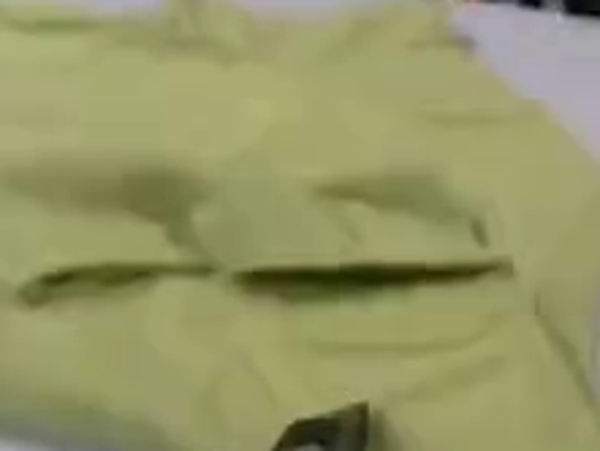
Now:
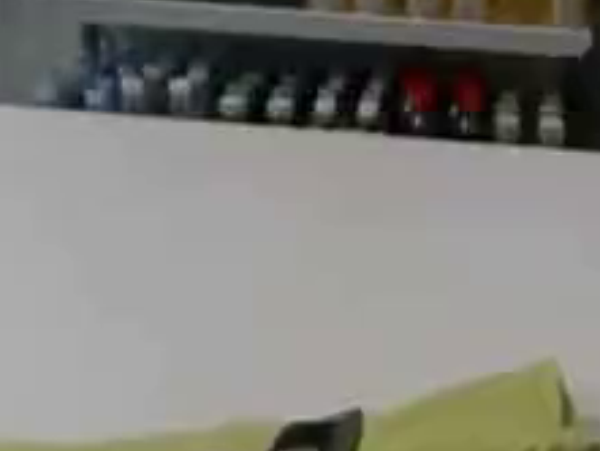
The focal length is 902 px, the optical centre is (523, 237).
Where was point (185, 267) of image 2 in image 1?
[138, 93]
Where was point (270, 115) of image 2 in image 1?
out of view
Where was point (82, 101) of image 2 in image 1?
out of view
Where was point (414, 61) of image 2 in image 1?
out of view
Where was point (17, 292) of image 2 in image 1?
out of view
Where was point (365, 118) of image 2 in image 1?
out of view
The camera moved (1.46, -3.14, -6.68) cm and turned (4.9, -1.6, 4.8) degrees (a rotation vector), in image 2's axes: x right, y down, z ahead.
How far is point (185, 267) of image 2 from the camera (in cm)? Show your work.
Same point in image 1: (138, 93)
Lens distortion: small
Without the rotation = (138, 93) rotated by (-4.9, 1.6, -4.8) degrees = (163, 203)
Shift in y = 203 - 267 = -64 px
Pixels from centre = 203 - 237 = -34 px
Depth = (focal length * move down - pixels from centre * move ahead) / shift = (902 * (-3.14) - (-34) * (-6.68)) / (-64) = (-2832.28 - 227.12) / (-64) = -3059.4 / (-64) = 47.8 cm
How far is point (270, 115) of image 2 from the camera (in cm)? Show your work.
Same point in image 1: out of view, so can't triangulate
Estimated depth ~ 142.4 cm
